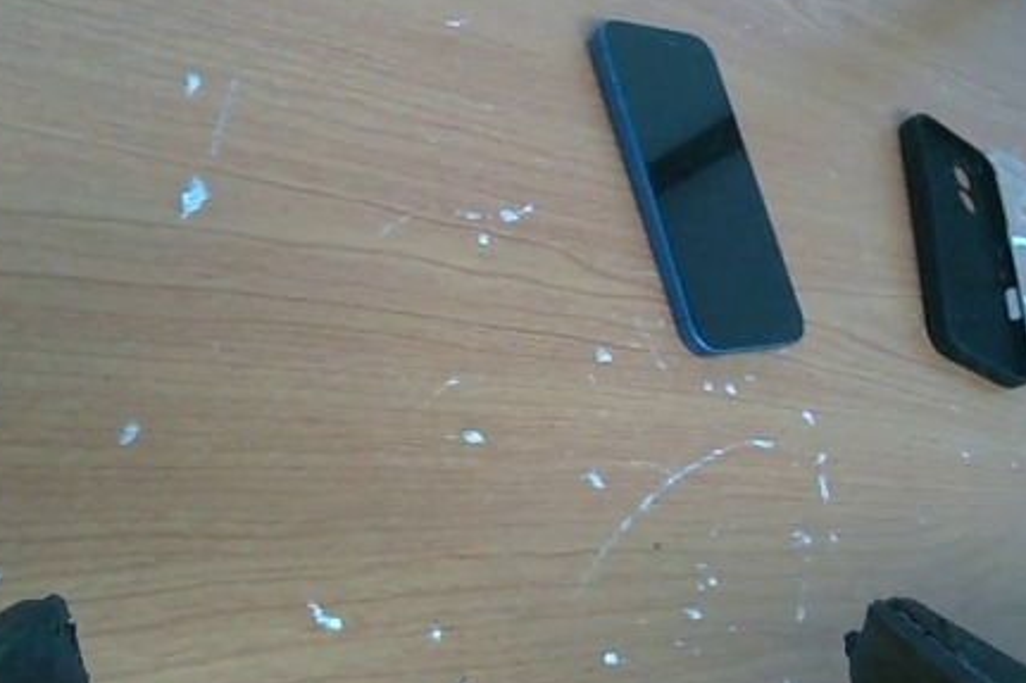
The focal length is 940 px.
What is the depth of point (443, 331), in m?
0.29
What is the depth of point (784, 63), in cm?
47.6
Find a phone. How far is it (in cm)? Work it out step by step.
Position in the image: (701, 201)
Edges: (644, 27), (748, 349)
Apparent span = √((748 - 644)² + (349 - 27)²) = 338 px
Actual span ≈ 14.6 cm
Distance = focal length × actual span / apparent span = 940 × 14.6 / 338 = 40.6 cm
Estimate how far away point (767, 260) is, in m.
0.39
